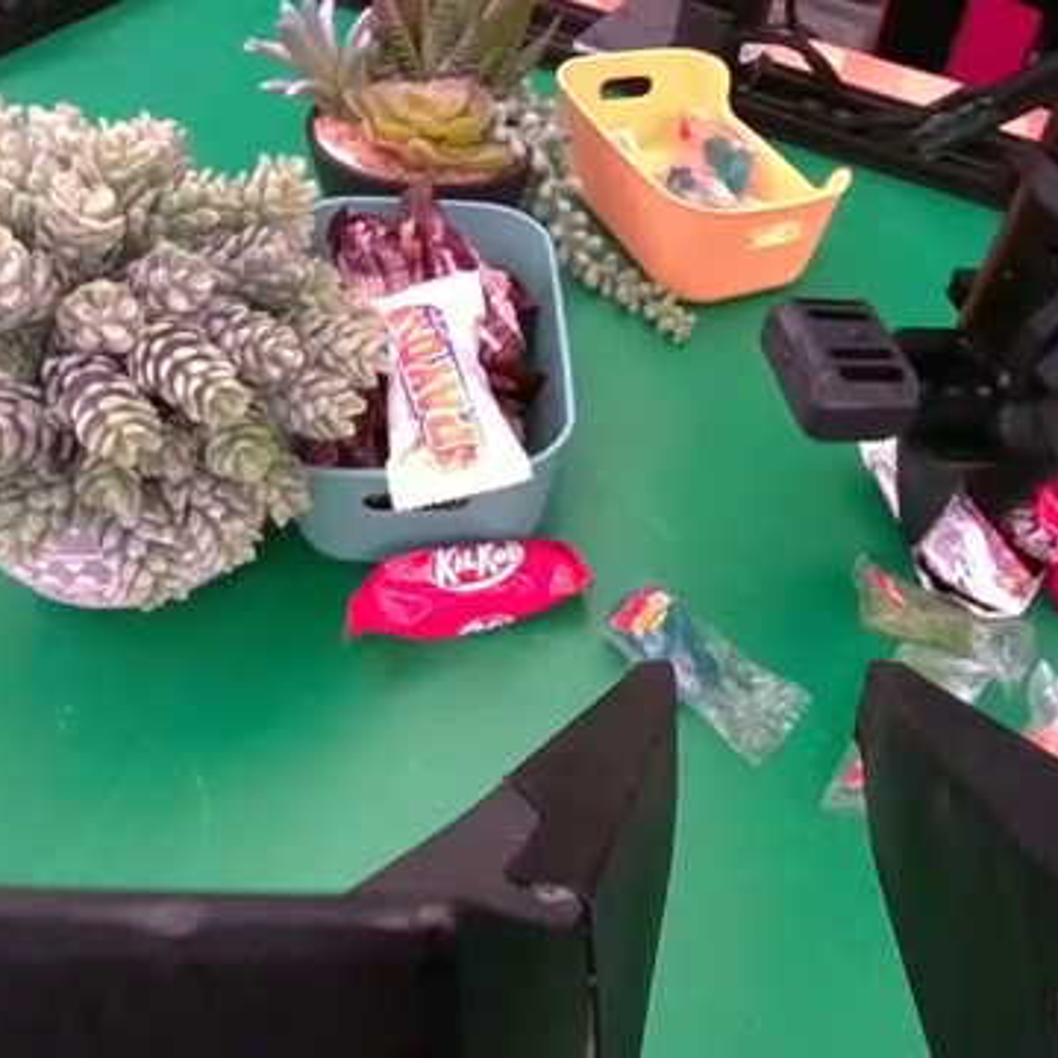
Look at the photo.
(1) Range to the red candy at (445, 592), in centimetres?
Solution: 31.1 centimetres or so.
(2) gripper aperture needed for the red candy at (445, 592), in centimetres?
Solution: Just about 3.1 centimetres.
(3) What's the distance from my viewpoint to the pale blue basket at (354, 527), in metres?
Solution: It's 0.315 metres away.
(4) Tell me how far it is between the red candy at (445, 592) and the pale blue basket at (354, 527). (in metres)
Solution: About 0.038 metres apart.
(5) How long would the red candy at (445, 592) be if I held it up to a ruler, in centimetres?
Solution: I'd guess 8.1 centimetres.
